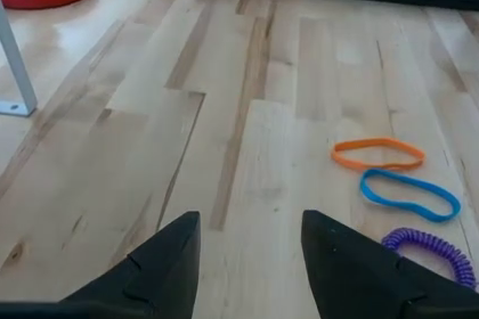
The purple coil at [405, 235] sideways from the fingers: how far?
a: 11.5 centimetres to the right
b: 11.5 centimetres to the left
a: 11.5 centimetres to the right
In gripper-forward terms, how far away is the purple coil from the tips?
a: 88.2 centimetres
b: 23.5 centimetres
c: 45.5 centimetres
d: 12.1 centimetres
d: 12.1 centimetres
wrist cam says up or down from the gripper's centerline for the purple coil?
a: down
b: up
a: down
